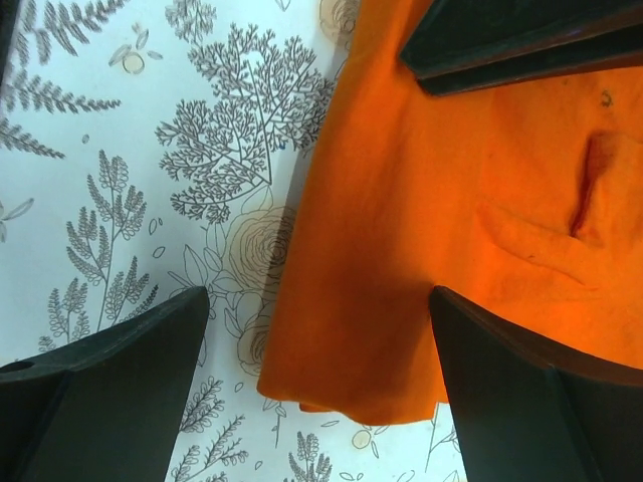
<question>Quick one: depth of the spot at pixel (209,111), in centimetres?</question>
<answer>About 15.6 cm from the camera.</answer>
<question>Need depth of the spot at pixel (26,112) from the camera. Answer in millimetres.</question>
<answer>Around 139 mm.</answer>
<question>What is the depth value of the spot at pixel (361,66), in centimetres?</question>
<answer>Roughly 14.6 cm.</answer>
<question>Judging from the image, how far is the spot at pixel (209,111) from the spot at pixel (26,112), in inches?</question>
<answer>roughly 2.5 in</answer>
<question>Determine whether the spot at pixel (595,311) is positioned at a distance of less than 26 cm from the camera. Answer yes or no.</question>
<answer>Yes</answer>
